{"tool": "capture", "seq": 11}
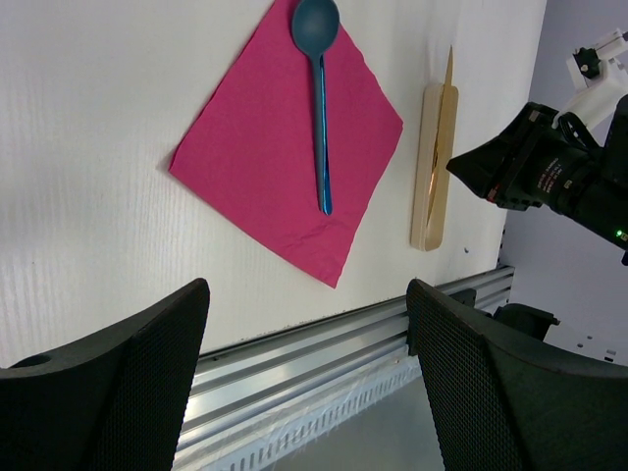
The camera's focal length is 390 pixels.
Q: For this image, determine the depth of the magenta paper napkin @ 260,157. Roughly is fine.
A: 300 mm
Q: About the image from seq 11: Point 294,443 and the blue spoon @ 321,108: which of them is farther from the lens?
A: point 294,443
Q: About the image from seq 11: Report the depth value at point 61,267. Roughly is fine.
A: 220 mm
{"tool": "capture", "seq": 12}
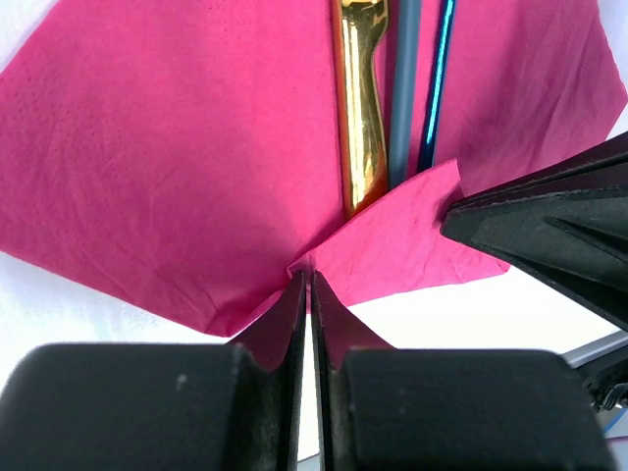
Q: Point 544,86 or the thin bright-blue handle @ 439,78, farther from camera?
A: point 544,86
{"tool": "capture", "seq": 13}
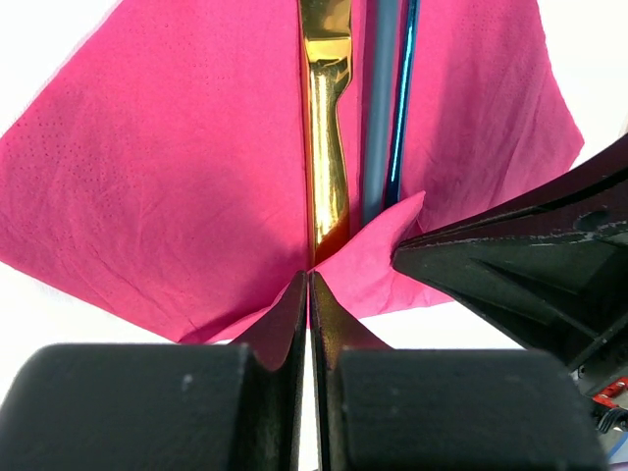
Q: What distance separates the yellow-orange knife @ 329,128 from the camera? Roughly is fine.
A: 144 mm
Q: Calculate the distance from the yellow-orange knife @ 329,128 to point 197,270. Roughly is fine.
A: 72 mm
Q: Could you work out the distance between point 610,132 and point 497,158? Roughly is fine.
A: 89 mm
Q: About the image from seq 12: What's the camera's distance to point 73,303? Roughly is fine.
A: 116 mm
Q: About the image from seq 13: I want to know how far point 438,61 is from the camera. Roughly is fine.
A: 156 mm
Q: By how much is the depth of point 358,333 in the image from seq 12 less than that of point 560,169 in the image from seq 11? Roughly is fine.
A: 242 mm
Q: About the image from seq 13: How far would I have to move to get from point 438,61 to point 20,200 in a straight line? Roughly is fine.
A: 156 mm
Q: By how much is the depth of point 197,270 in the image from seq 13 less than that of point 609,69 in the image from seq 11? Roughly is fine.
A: 177 mm
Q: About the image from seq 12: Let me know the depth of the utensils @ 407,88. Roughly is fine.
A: 130 mm
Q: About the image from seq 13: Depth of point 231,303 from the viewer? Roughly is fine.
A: 155 mm
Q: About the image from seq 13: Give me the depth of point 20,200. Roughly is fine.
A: 112 mm
